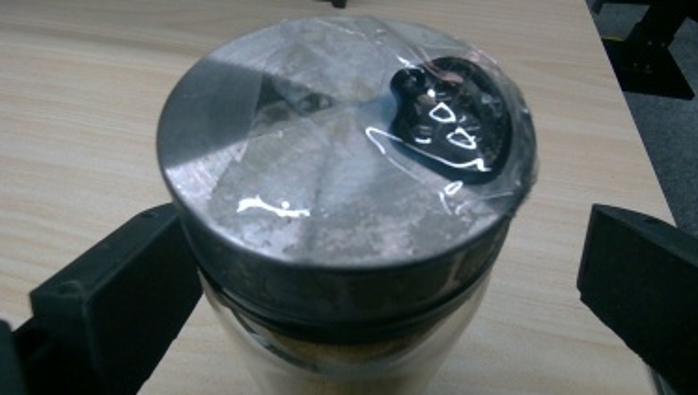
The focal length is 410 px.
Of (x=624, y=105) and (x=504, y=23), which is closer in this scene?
(x=624, y=105)

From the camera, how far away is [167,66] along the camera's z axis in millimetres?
252

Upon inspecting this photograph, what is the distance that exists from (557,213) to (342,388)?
5.72 inches

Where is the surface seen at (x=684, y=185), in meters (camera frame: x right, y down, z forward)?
(0.973, -0.035, 1.160)

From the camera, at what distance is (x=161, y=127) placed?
0.054m

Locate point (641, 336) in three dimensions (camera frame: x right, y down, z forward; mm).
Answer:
(54, 26, 75)

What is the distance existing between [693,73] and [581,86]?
1.792 m

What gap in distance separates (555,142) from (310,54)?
0.608 feet

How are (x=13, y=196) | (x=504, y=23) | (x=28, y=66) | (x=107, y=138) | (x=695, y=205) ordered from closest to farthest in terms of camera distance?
(x=13, y=196), (x=107, y=138), (x=28, y=66), (x=504, y=23), (x=695, y=205)

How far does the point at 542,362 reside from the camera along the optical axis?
0.465ft

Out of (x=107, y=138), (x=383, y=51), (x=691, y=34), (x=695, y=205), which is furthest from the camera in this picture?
(x=691, y=34)

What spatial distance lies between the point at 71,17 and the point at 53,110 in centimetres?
10.9

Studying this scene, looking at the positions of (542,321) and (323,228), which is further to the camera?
(542,321)

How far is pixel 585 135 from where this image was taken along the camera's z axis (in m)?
0.214

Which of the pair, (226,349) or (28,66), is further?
(28,66)

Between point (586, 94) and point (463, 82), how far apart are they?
221mm

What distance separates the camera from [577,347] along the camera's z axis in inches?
5.71

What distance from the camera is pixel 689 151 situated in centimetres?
125.0

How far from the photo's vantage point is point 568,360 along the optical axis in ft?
0.467

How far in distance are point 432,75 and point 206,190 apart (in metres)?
0.037

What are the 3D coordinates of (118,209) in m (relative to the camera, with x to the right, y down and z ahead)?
(-0.103, 0.005, 0.182)

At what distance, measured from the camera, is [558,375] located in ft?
0.456

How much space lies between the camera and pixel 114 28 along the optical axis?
27.7 cm
